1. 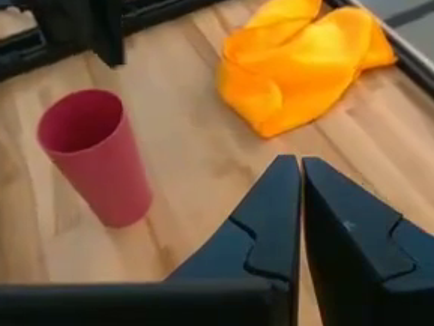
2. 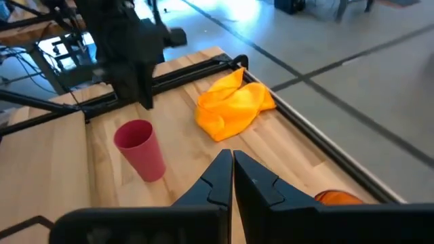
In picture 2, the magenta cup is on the left.
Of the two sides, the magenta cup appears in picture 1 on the left.
